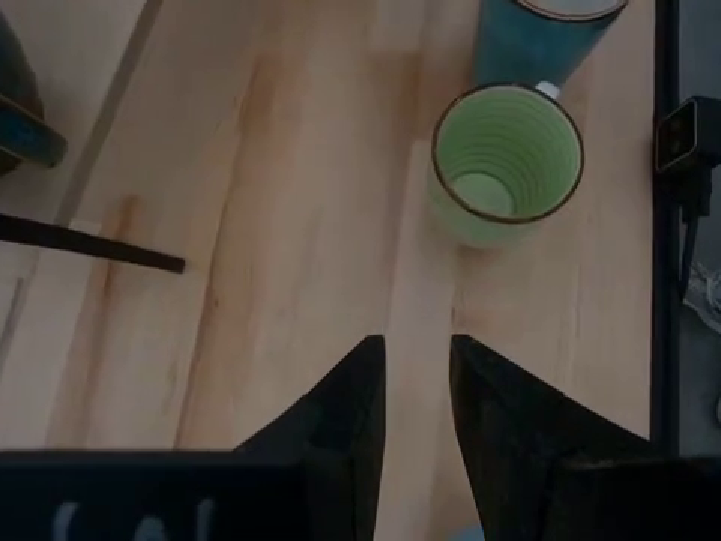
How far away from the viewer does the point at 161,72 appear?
0.411m

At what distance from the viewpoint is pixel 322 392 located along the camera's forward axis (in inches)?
3.00

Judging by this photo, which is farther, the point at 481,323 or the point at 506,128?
the point at 481,323

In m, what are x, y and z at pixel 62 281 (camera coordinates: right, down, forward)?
(-0.225, 0.009, 0.374)

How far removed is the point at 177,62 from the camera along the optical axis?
413 millimetres

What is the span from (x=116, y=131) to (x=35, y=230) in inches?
8.27

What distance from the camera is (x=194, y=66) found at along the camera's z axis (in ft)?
1.351

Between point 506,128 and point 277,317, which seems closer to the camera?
point 506,128

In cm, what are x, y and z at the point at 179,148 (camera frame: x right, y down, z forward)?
(-14.5, -9.8, 39.6)

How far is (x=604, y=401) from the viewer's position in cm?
34.6

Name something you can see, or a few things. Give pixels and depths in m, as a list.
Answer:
- green ribbed mug (506,158): 0.340 m
- wooden tabletop (271,226): 0.381 m

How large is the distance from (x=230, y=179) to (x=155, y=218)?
6.5cm

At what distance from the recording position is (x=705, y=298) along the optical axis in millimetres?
1066

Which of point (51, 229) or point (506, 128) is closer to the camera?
point (51, 229)

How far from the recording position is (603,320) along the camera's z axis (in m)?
0.359

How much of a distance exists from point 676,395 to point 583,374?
7.0cm

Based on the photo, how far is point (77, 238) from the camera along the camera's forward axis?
25.1 cm

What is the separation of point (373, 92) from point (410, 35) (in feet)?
0.208
